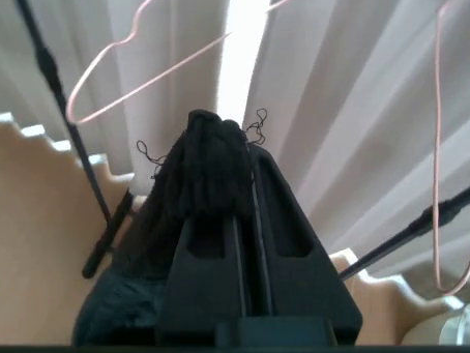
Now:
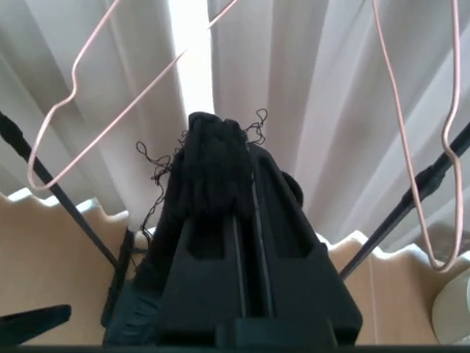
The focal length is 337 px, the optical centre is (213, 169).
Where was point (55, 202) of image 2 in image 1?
[65, 148]
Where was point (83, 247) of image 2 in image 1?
[81, 198]
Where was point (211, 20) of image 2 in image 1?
[272, 3]
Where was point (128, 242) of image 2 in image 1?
[126, 203]
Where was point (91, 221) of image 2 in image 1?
[97, 174]
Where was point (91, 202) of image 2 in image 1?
[99, 157]
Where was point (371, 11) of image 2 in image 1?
[431, 35]
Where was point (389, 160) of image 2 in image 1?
[403, 188]
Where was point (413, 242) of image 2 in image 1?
[401, 273]
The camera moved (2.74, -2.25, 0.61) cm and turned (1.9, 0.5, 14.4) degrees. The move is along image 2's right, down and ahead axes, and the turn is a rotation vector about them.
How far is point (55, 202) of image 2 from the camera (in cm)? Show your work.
Same point in image 1: (65, 148)
Lens distortion: small
Corrected for the turn = (65, 148) rotated by (-1.9, -0.5, -14.4) degrees = (62, 197)
Shift in x = 62 - 55 = 7 px, too small to triangulate
Estimated depth ≈ 150.7 cm
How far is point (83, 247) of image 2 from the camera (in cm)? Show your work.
Same point in image 1: (81, 198)
Lens distortion: small
Corrected for the turn = (81, 198) rotated by (-1.9, -0.5, -14.4) degrees = (90, 242)
Shift in x = 90 - 83 = 7 px, too small to triangulate
Estimated depth ≈ 137.8 cm
